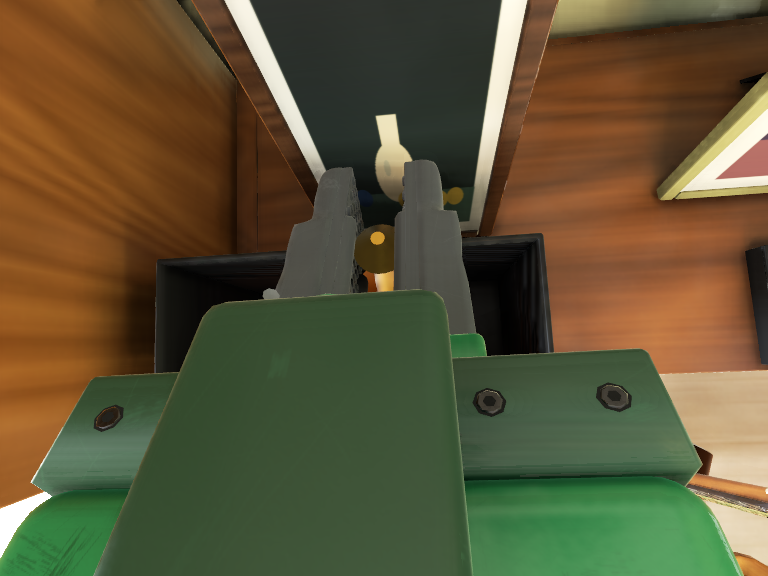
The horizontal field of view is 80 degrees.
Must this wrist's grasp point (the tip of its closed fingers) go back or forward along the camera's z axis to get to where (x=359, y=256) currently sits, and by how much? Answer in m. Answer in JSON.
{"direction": "back", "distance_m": 0.022}

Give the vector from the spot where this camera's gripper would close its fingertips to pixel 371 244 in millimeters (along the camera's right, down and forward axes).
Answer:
(-3, 17, -27)

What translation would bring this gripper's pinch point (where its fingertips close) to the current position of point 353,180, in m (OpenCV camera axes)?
(-0.009, -0.004, -0.012)

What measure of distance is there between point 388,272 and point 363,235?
0.043 feet

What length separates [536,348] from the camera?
25.7cm

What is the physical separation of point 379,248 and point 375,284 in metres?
0.043

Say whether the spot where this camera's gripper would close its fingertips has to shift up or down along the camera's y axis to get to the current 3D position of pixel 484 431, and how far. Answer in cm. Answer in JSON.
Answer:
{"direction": "down", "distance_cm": 5.0}

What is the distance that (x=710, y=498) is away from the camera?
0.720 metres

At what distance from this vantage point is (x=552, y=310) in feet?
1.246

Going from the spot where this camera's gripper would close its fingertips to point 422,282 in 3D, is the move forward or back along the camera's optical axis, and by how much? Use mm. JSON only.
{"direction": "back", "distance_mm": 53}

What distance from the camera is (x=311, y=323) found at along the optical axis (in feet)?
0.179

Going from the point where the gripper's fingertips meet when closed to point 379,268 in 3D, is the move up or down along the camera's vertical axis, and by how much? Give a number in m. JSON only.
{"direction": "down", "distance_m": 0.024}

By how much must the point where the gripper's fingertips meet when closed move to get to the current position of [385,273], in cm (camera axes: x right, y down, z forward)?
(0.1, 2.5, -2.0)

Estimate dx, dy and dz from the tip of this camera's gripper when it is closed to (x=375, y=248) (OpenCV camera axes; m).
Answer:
(-0.002, 0.019, -0.027)

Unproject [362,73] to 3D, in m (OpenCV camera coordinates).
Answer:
(-0.010, -0.097, 0.207)

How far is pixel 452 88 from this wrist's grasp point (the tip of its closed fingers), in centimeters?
9.6

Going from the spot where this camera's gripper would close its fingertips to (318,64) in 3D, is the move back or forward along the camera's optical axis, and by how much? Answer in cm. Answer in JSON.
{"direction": "forward", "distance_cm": 4.6}

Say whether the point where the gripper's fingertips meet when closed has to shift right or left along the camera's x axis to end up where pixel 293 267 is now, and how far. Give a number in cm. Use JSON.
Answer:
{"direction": "left", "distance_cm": 2.2}

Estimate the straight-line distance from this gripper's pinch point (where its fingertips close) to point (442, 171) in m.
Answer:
0.147
